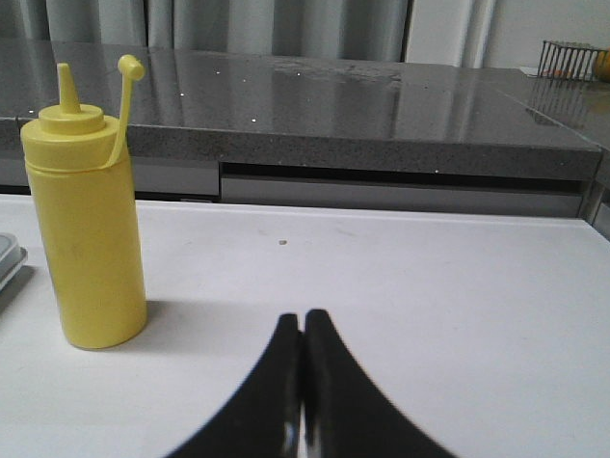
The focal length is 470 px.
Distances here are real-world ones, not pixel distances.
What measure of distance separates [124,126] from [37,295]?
196mm

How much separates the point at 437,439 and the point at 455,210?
1.170 ft

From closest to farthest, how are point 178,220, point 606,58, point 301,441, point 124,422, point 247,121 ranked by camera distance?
point 301,441 → point 124,422 → point 178,220 → point 247,121 → point 606,58

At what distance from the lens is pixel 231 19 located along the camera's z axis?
1.095 metres

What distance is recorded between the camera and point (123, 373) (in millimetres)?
340

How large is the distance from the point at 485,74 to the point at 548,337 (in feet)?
2.453

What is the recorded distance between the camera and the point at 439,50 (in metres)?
1.071

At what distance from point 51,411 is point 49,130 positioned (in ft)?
0.583

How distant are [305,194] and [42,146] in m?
0.350

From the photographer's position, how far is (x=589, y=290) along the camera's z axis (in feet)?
1.538

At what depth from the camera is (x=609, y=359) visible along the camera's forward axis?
384mm

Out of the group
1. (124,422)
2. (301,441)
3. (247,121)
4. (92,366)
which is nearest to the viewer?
(301,441)

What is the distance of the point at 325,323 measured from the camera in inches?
4.19

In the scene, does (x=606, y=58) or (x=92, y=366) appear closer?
(x=92, y=366)

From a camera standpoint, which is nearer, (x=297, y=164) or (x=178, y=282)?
(x=178, y=282)

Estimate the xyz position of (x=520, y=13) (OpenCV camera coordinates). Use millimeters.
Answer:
(472, -473, 1040)

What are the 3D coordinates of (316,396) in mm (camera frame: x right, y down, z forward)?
(2, 28, 81)

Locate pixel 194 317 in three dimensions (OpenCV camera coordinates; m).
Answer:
(-0.092, 0.074, 0.398)

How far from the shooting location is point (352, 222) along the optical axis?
1.869 ft

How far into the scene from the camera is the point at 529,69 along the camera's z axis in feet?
3.530

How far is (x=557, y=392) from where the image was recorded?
348 millimetres

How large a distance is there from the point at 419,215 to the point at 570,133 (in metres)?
0.231

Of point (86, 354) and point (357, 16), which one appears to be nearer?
point (86, 354)
